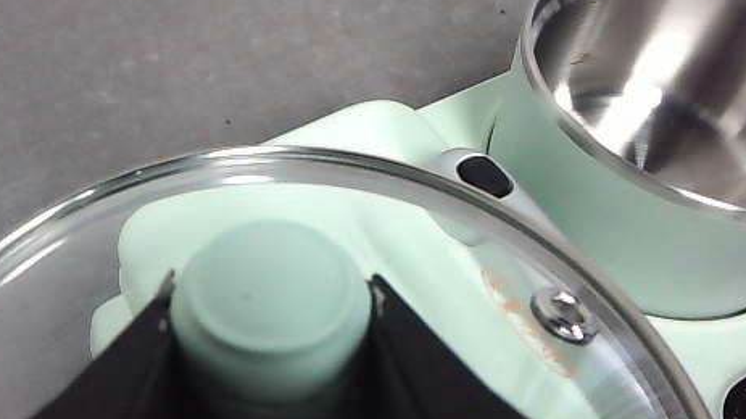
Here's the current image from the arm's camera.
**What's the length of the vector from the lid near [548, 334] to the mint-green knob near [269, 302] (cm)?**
9.1 centimeters

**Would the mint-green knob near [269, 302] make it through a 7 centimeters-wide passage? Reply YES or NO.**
YES

